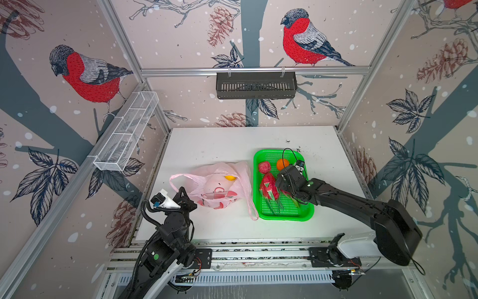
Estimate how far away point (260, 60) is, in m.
0.963
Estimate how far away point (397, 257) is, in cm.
42.9
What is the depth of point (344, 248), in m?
0.614
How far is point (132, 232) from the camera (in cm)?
86.8
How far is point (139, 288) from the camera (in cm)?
50.0
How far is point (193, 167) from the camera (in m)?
1.070
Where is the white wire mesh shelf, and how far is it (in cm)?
(124, 133), 79.5 cm
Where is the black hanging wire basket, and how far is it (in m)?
(239, 85), 1.103 m
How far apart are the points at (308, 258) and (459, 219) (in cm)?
50.8
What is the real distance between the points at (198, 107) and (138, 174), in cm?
52.0
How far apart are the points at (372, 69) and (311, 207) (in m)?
0.778
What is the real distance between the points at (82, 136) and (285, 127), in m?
1.062
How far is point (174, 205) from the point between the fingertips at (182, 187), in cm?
11.0
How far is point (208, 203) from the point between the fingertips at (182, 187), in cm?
12.9
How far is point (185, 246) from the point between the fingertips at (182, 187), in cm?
21.1
